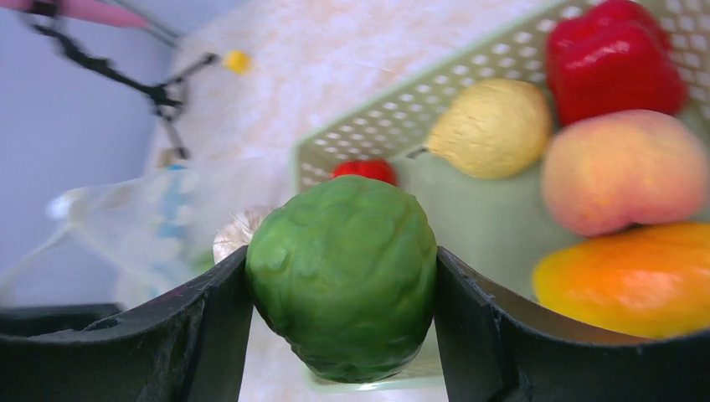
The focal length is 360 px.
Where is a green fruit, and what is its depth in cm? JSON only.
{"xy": [341, 251], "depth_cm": 10.7}
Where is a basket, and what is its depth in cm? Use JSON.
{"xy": [494, 225], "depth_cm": 29.0}
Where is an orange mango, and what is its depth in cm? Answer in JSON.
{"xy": [625, 282], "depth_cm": 18.8}
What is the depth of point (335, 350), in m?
0.108
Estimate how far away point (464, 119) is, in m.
0.251
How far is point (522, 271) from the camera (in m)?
0.269
